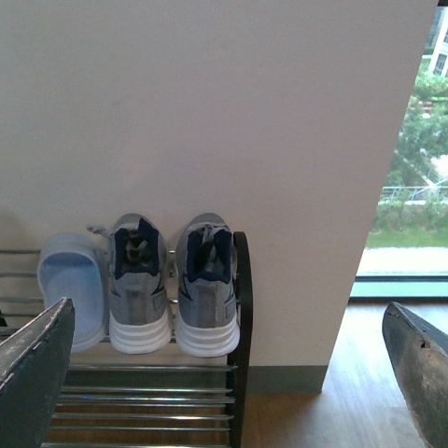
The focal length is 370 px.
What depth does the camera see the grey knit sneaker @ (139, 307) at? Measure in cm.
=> Around 51 cm.
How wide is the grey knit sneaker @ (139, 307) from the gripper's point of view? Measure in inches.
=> About 3 in.
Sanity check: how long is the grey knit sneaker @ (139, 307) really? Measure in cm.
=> Best guess, 20 cm.
